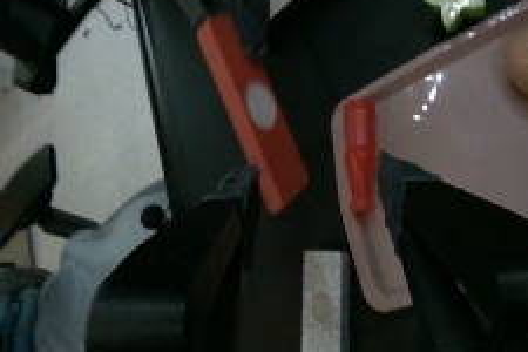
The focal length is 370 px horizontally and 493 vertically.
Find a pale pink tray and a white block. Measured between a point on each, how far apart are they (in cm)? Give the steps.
Pale pink tray: pixel (454, 111), depth ≈ 32.9 cm
White block: pixel (327, 273), depth ≈ 34.2 cm
Gap in the image plane ≈ 15.9 cm
Depth gap = 34.2 − 32.9 = 1.3 cm
Straight-line distance = √(gap in the image plane² + depth gap²) = √(15.9² + 1.3²) = 16.0 cm
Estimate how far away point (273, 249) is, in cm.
39.3
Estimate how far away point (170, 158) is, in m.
0.499
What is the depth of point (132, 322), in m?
0.070
